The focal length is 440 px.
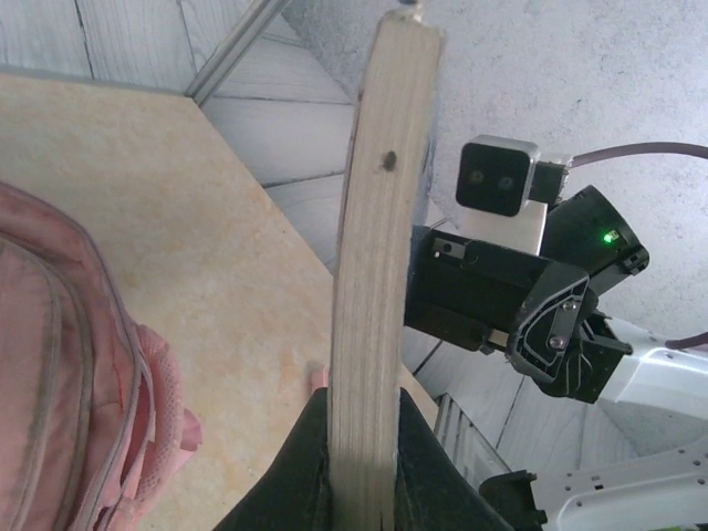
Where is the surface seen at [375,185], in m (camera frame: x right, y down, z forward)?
(0.004, -0.012, 0.063)

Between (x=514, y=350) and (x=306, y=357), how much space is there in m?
0.386

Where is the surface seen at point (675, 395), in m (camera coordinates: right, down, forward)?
(0.247, 0.099, 0.327)

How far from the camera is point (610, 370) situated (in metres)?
0.302

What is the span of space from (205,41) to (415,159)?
75.9 cm

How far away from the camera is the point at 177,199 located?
55.8 cm

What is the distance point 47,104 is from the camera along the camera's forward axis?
47.9 centimetres

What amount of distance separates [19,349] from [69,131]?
1.030 feet

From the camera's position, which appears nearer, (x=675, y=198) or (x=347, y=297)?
(x=347, y=297)

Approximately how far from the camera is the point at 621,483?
401mm

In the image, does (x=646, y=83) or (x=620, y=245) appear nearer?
(x=620, y=245)

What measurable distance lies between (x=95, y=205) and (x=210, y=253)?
14.0 cm

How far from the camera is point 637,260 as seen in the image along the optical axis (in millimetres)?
274

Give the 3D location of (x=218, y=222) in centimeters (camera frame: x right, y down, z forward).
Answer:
(-18.2, -5.8, 59.4)

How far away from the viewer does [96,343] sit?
11.59 inches

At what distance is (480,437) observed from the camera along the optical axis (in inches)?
30.92

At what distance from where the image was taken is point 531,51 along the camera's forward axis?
60.9 cm

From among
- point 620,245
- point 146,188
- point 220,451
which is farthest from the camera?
point 146,188

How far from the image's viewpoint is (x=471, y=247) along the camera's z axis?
0.240 meters

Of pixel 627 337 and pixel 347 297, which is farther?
pixel 627 337

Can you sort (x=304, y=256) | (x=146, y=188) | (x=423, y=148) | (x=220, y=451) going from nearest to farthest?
(x=423, y=148) < (x=220, y=451) < (x=146, y=188) < (x=304, y=256)

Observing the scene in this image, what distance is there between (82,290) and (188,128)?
43.9cm
